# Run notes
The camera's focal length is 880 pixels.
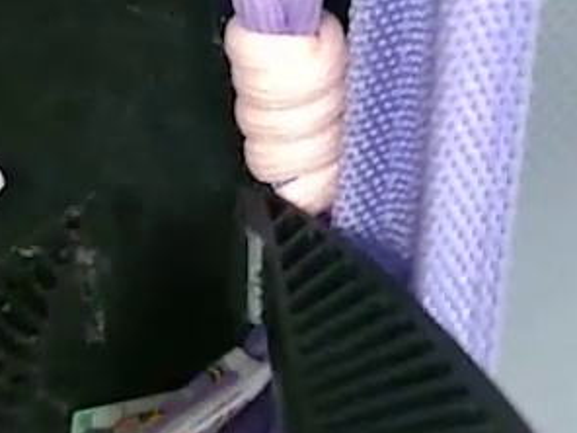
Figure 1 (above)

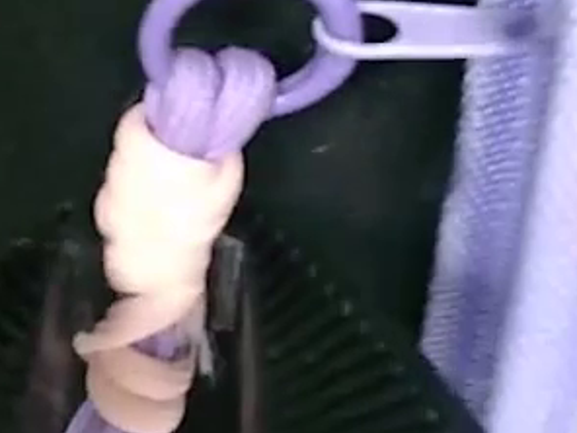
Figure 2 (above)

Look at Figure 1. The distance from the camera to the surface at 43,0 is 0.115 m.
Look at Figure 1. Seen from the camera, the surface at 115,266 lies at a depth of 0.135 m.
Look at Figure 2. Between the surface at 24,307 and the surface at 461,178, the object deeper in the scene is the surface at 461,178.
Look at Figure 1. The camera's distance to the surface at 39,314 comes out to 0.104 m.
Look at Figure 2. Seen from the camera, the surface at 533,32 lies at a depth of 0.106 m.
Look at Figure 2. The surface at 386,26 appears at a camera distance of 0.111 m.
